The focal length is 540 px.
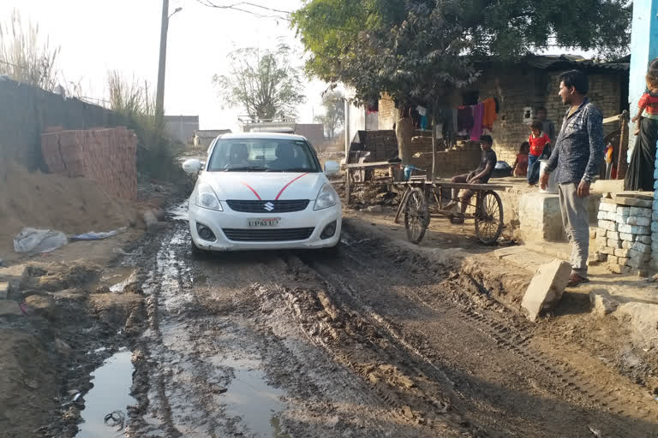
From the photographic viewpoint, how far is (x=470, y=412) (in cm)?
319

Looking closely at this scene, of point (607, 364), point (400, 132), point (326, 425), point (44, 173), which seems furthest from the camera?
point (400, 132)

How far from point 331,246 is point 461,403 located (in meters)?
3.90

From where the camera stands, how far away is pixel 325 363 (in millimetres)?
3877

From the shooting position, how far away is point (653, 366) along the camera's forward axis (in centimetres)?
377

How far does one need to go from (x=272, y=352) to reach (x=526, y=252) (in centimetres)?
376

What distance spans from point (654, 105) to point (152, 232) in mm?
7793

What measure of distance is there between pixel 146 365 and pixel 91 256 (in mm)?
3754

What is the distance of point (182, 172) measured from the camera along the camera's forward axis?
19.2 m

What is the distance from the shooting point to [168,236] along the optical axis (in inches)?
365

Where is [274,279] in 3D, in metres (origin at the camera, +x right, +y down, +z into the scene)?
(-0.61, 0.68, 6.08)

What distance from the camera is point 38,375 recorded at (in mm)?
3629

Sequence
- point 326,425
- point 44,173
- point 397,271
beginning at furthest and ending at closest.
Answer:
point 44,173, point 397,271, point 326,425

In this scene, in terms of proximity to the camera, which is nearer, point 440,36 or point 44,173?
point 44,173

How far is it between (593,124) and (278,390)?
353 cm

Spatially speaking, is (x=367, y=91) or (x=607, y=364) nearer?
(x=607, y=364)

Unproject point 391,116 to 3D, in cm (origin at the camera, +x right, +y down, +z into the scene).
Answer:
(241, -392, 2072)

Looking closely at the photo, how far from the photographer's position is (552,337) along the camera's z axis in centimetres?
441

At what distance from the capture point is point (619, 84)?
14.1 m

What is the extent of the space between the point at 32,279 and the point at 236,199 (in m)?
2.38

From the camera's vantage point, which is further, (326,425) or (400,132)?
(400,132)

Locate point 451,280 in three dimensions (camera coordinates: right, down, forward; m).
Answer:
(1.39, 0.70, 6.17)

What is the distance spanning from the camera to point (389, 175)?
50.6 feet
